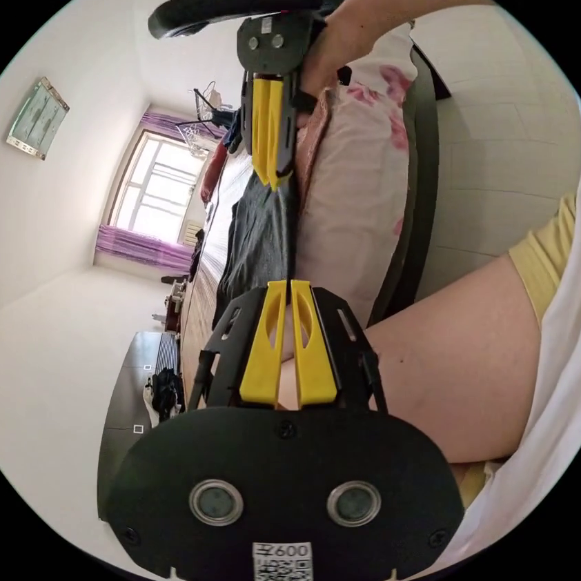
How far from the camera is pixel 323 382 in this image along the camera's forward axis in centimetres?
6.8

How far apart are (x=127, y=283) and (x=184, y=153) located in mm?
3647

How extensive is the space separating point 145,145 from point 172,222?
238.2 centimetres

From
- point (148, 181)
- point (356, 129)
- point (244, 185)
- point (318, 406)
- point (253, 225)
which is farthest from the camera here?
point (148, 181)

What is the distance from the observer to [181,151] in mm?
3845

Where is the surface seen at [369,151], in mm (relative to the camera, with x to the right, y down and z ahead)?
(135, -232, 261)

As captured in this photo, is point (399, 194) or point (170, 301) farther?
point (170, 301)

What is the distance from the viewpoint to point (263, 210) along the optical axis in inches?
16.65

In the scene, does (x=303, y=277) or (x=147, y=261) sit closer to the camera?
(x=303, y=277)

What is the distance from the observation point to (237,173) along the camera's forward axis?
830mm

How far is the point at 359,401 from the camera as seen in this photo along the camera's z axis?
6.1 cm

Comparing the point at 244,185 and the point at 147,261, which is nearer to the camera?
the point at 244,185

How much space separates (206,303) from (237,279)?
0.488 m

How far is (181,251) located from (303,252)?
5068 mm

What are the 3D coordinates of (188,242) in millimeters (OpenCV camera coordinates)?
(-2668, -1237, 4579)

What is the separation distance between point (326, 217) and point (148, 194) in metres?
5.738

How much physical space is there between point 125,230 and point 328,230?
18.000 ft

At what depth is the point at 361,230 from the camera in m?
0.279

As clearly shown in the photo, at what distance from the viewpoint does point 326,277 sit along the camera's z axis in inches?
11.57

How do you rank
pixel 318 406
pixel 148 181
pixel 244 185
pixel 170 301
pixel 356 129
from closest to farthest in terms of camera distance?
pixel 318 406, pixel 356 129, pixel 244 185, pixel 170 301, pixel 148 181

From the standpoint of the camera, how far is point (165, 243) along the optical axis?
165.47 inches

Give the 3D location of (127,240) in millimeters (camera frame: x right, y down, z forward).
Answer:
(-4034, -1192, 3709)

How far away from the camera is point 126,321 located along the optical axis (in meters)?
2.535
